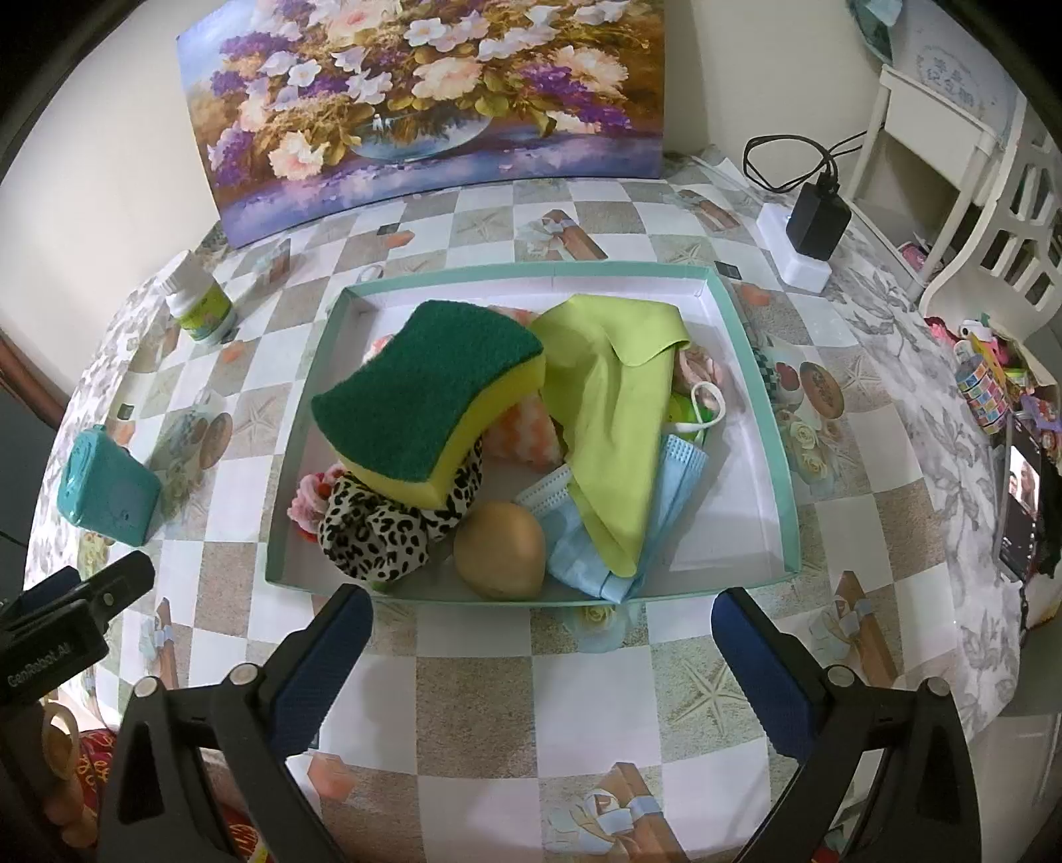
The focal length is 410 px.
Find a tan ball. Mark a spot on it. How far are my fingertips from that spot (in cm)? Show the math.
Where the fingertips would meet: at (541, 580), depth: about 12.9 cm
Tan ball: at (502, 551), depth: about 18.2 cm
Ahead = object depth - fingertip depth = 18.2 - 12.9 = 5.3 cm
Right of the fingertips: about -1.7 cm
Down from the fingertips: about 0.1 cm
Straight-line distance = sqrt(ahead^2 + right^2 + down^2) = sqrt(5.3^2 + (-1.7)^2 + 0.1^2) = 5.6 cm
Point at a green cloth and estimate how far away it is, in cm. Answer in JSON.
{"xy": [616, 425], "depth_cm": 19.9}
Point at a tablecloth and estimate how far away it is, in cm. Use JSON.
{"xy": [697, 671], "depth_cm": 18.3}
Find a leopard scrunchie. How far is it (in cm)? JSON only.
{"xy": [392, 524], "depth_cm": 15.9}
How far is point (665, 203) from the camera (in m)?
0.351
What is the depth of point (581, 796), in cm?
15.2
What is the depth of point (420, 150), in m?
0.348
